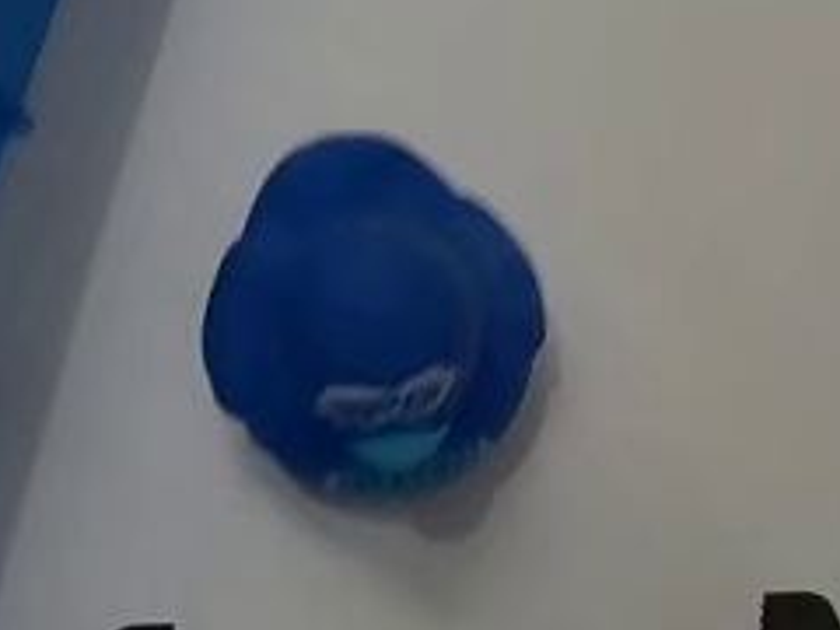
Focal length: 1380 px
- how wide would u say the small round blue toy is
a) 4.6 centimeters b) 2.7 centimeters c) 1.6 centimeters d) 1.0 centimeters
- a)
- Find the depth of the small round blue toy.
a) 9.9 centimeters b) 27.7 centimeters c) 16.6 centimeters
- c)
